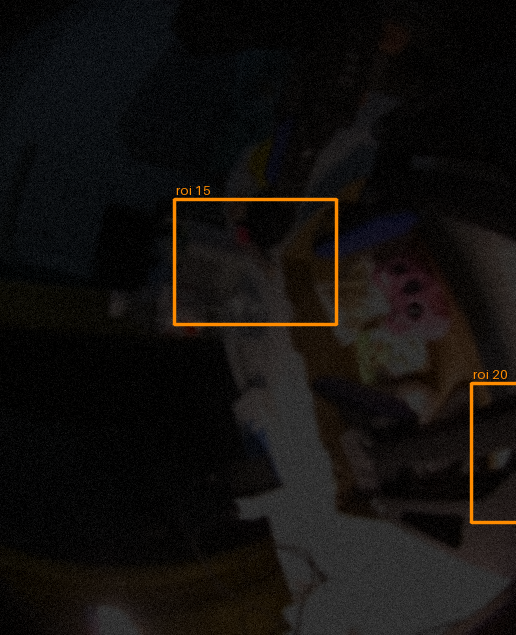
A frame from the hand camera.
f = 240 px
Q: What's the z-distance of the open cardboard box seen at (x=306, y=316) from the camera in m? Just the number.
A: 0.227
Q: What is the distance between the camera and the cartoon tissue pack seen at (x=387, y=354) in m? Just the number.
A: 0.179
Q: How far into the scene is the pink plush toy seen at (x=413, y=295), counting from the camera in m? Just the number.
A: 0.145
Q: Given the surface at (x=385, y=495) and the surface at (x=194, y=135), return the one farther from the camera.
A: surface at (x=194, y=135)
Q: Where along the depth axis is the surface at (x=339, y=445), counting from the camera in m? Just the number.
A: 0.176
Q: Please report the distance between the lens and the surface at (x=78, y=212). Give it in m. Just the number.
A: 1.441
